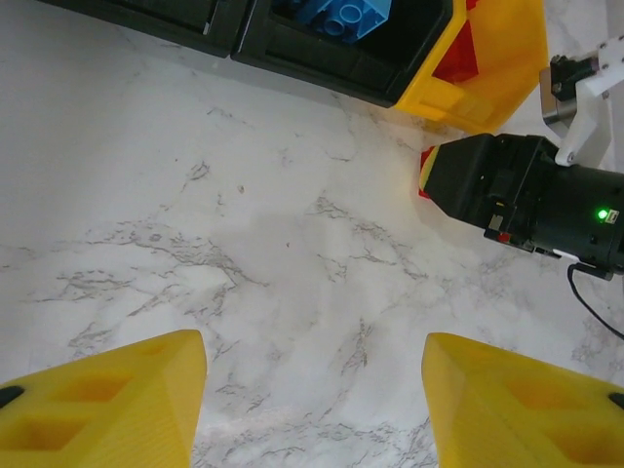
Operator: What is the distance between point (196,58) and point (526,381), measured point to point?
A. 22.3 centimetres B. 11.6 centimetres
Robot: A. 22.3 centimetres
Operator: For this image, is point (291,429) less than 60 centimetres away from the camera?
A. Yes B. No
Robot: A. Yes
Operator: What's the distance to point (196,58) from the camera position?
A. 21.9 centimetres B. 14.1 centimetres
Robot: A. 21.9 centimetres
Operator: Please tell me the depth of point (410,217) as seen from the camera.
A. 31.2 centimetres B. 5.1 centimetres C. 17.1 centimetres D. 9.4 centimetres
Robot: A. 31.2 centimetres
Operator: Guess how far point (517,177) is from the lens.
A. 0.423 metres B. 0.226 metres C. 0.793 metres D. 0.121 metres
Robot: B. 0.226 metres
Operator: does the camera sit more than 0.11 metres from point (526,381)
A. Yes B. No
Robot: B. No
